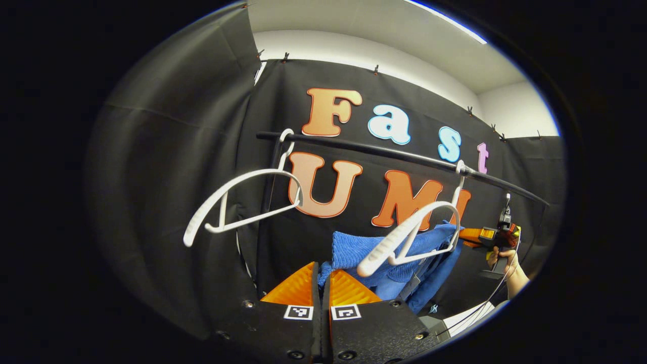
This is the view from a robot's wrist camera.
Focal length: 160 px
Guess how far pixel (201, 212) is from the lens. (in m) 0.131
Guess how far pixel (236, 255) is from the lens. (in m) 0.715
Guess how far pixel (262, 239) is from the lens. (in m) 0.307
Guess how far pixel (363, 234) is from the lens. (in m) 0.719
